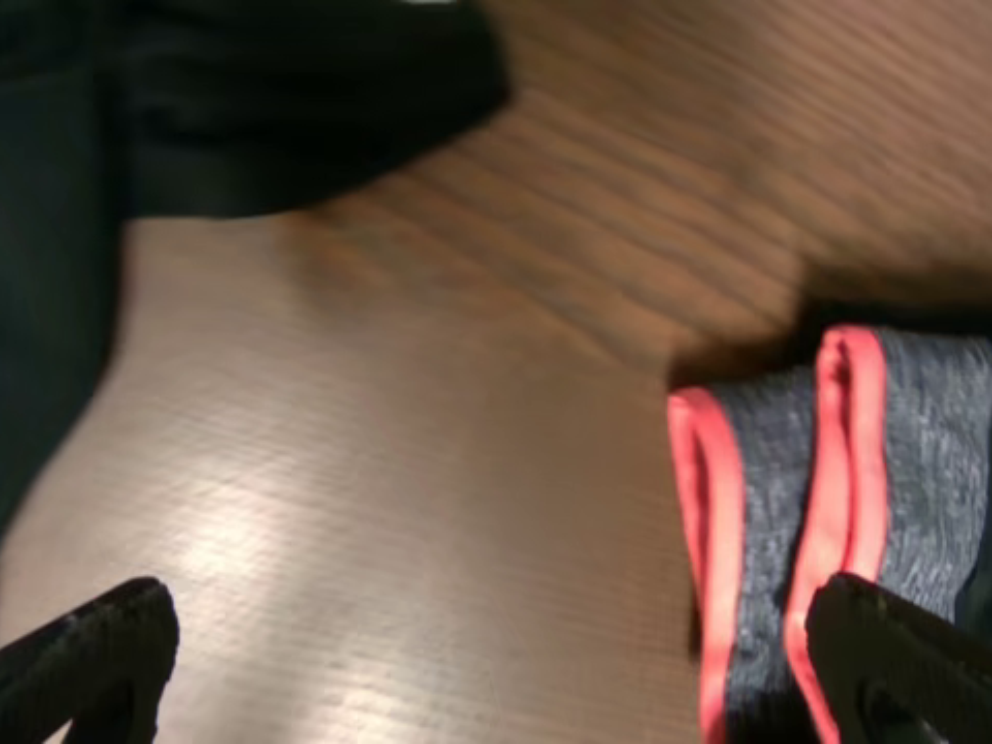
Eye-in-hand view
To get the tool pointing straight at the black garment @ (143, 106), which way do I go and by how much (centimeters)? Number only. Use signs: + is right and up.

(-8.9, 5.8)

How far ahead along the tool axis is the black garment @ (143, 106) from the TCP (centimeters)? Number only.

11.1

